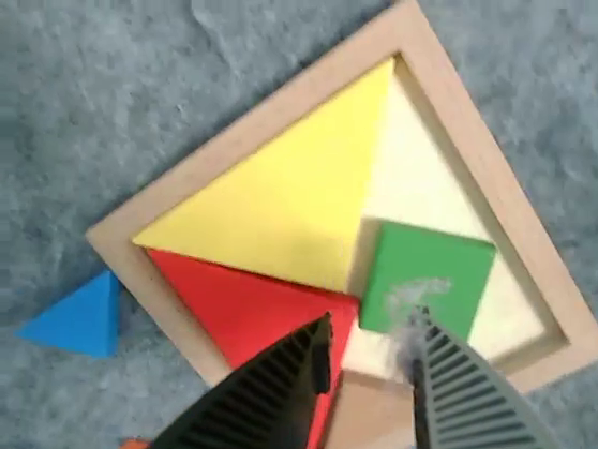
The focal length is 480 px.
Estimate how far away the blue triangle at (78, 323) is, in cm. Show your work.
Real size ~ 2.4 cm
Endpoints: (61, 299), (101, 357)
Size in pixels = sqrt((101 - 61)**2 + (357 - 299)**2) = 70 px
Depth = focal length * real size / size in pixels = 480 * 2.4 / 70 = 16.5 cm
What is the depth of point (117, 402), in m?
0.188
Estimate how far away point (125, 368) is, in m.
0.182
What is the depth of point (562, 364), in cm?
15.7
